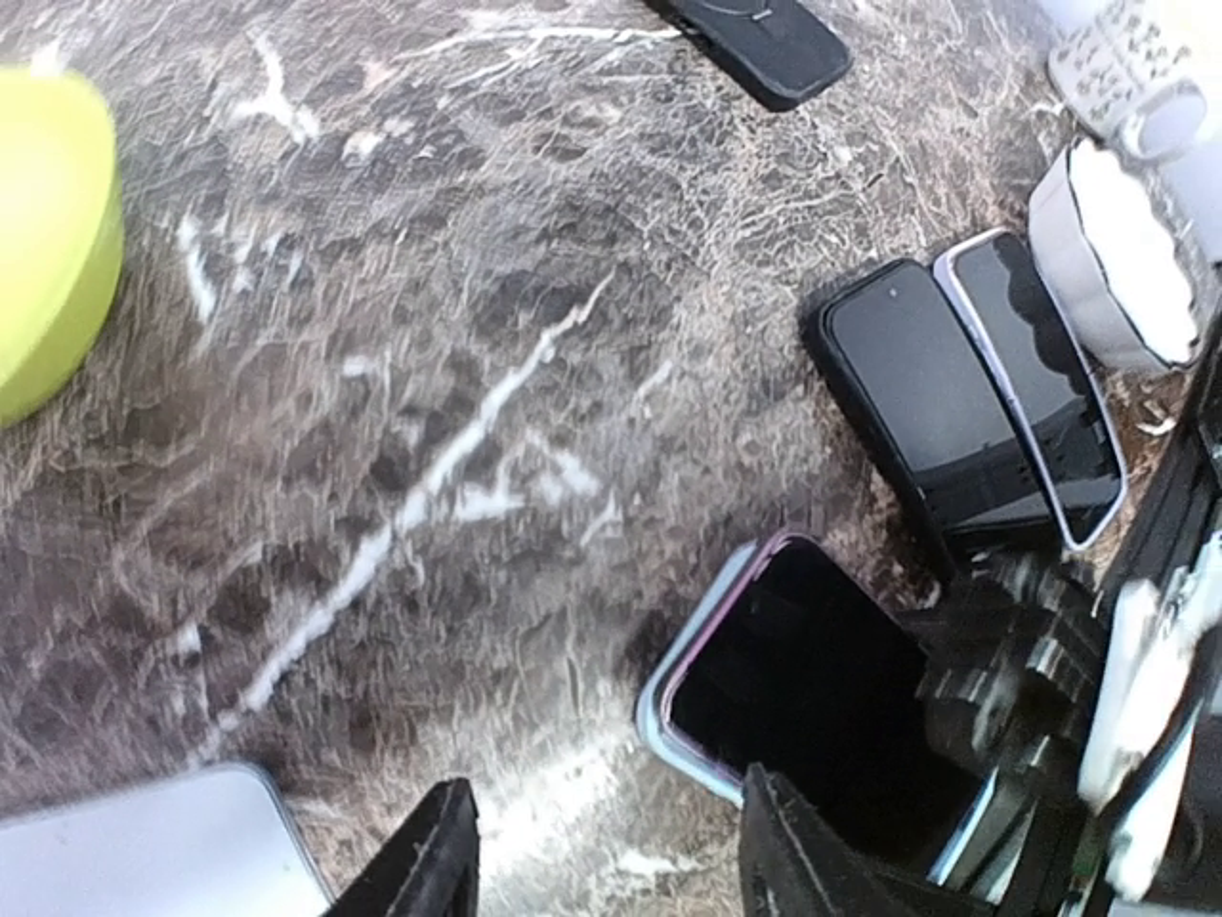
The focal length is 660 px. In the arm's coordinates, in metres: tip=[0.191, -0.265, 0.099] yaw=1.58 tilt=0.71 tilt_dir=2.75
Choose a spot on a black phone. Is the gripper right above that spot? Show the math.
Black phone: pixel (888, 344)
Where the gripper would land: (507, 717)
Gap right in the picture ≈ 0.136 m
Gap up in the picture ≈ 0.123 m
Picture right, in the arm's axes = (cos(yaw), sin(yaw)) = (cos(1.58), sin(1.58)) = (-0.009, 1.000)
Picture up, in the arm's axes = (-sin(yaw), cos(yaw)) = (-1.000, -0.009)
Move = gap right * picture right + gap up * picture up = 0.136 * (-0.009, 1.000) + 0.123 * (-1.000, -0.009) = (-0.124, 0.135) m
Target = tip + move = (0.191, -0.265) + (-0.124, 0.135) = (0.067, -0.130) m
Distance to move = sqrt((-0.124)^2 + 0.135^2) = 0.183 m
Lined up (within 0.02 m)? 0.183 >= 0.02, so no
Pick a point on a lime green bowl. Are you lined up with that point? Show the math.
Lime green bowl: pixel (62, 214)
Where the gripper would land: (507, 717)
Gap right in the picture ≈ -0.129 m
Gap up in the picture ≈ 0.120 m
Picture right, in the arm's axes = (cos(yaw), sin(yaw)) = (cos(1.58), sin(1.58)) = (-0.009, 1.000)
Picture up, in the arm's axes = (-sin(yaw), cos(yaw)) = (-1.000, -0.009)
Move = gap right * picture right + gap up * picture up = -0.129 * (-0.009, 1.000) + 0.120 * (-1.000, -0.009) = (-0.119, -0.130) m
Target = tip + move = (0.191, -0.265) + (-0.119, -0.130) = (0.072, -0.395) m
Distance to move = sqrt((-0.119)^2 + (-0.130)^2) = 0.176 m
Lined up (within 0.02 m)? 0.176 >= 0.02, so no
